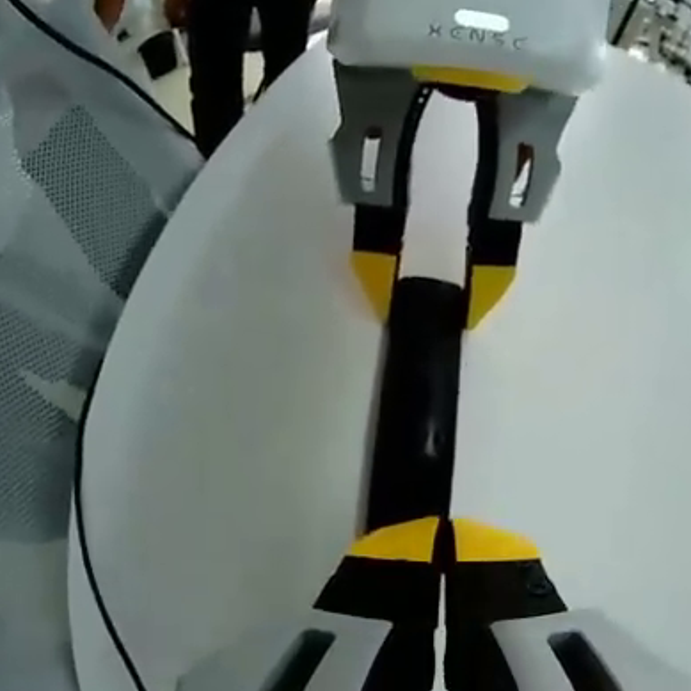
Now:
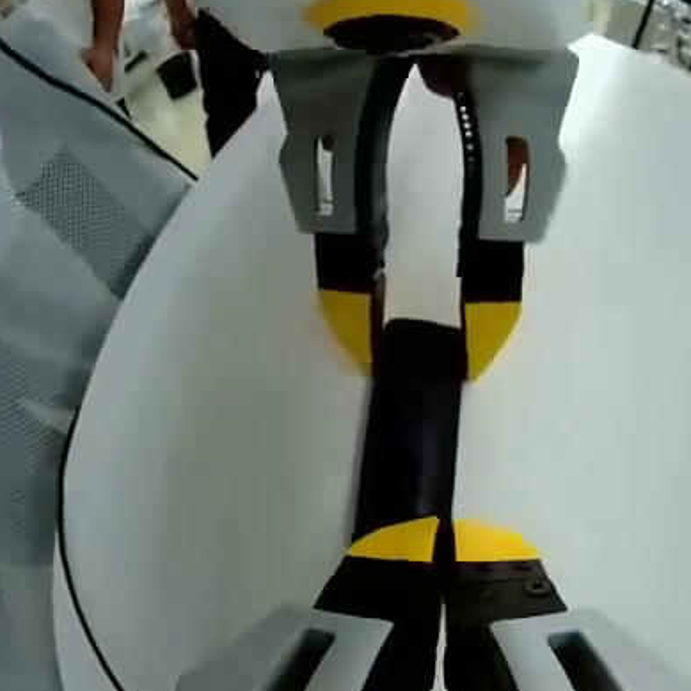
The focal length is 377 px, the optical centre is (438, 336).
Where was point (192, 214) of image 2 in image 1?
[210, 186]
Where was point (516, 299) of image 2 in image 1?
[512, 264]
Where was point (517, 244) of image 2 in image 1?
[517, 222]
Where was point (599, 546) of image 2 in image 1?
[585, 479]
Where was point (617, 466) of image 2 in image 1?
[597, 411]
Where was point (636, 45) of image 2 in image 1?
[618, 37]
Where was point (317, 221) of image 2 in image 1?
[358, 194]
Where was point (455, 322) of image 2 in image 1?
[459, 280]
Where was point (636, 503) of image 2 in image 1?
[615, 444]
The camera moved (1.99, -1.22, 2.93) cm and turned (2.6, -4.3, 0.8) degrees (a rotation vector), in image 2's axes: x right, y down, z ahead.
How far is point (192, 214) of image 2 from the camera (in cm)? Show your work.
Match in image 1: (210, 186)
Lens distortion: too large to triangulate
Depth by eye ≈ 21.2 cm
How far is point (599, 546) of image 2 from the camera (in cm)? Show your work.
Match in image 1: (585, 479)
Lens distortion: too large to triangulate
Depth by eye ≈ 14.1 cm
